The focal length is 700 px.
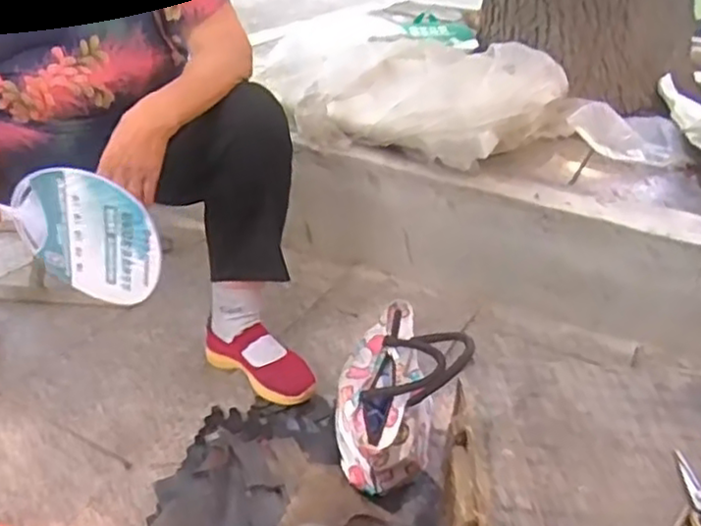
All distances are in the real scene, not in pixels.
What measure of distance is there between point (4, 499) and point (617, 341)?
0.984m

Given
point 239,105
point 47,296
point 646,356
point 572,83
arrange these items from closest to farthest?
point 239,105 → point 646,356 → point 47,296 → point 572,83

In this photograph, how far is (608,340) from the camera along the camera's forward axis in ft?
3.981

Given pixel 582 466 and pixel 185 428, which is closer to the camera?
pixel 582 466

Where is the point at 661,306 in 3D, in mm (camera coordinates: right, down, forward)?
(514, 72, 1156)

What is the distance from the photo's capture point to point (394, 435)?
87.8cm

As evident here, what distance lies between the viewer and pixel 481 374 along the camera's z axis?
873 millimetres

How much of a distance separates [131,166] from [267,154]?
0.706 feet

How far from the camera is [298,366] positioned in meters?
1.135

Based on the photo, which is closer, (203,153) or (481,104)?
(203,153)

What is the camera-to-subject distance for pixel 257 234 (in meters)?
1.077

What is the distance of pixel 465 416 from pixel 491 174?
2.004 feet

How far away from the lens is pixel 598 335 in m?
1.224

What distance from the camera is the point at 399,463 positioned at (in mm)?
917

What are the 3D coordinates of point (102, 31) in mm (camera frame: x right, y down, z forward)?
(-360, -336, 1015)

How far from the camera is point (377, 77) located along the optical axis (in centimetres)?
134.5

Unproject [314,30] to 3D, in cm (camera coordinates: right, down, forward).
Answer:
(-8.3, -53.6, 161.4)

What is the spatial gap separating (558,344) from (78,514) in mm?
792

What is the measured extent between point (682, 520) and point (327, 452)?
0.492 meters

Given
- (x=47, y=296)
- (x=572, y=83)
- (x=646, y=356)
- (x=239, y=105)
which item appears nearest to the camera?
(x=239, y=105)

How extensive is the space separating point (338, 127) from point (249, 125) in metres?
0.386

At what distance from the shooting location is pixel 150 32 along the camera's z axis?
3.431 feet

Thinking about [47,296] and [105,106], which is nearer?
[105,106]
